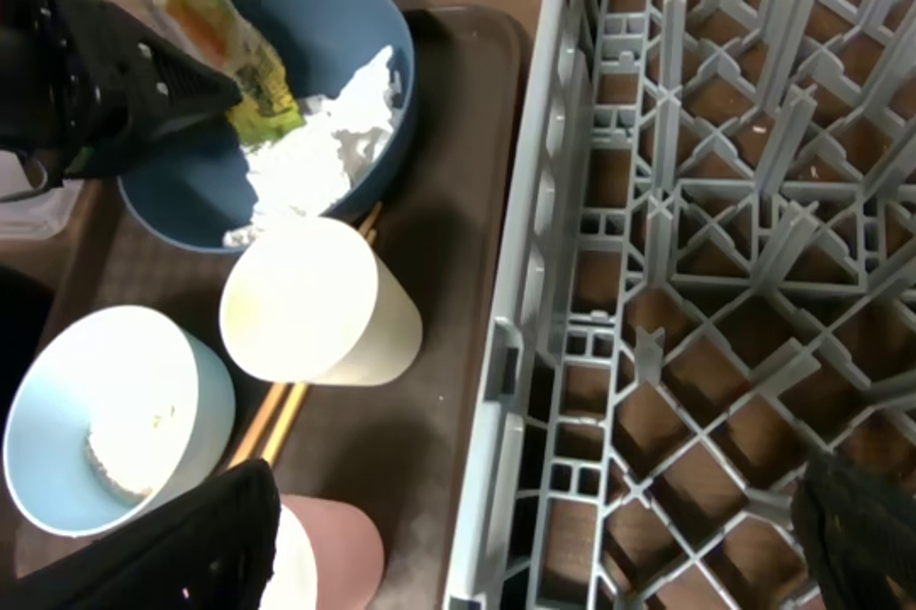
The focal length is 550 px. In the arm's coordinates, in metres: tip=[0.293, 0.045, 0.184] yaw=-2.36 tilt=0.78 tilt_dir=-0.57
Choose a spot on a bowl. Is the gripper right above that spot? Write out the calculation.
Bowl: pixel (122, 363)
Where the gripper would land: (605, 496)
Gap right in the picture: about -0.277 m
Gap up in the picture: about 0.070 m
Picture right, in the arm's axes = (cos(yaw), sin(yaw)) = (cos(-2.36), sin(-2.36)) = (-0.710, -0.704)
Picture up, in the arm's axes = (-sin(yaw), cos(yaw)) = (0.704, -0.710)
Move = gap right * picture right + gap up * picture up = -0.277 * (-0.710, -0.704) + 0.070 * (0.704, -0.710) = (0.246, 0.145) m
New position = tip + move = (0.293, 0.045) + (0.246, 0.145) = (0.539, 0.190) m
Length of the move = sqrt(0.246^2 + 0.145^2) = 0.286 m
Lined up (within 0.02 m)? 0.286 >= 0.02, so no
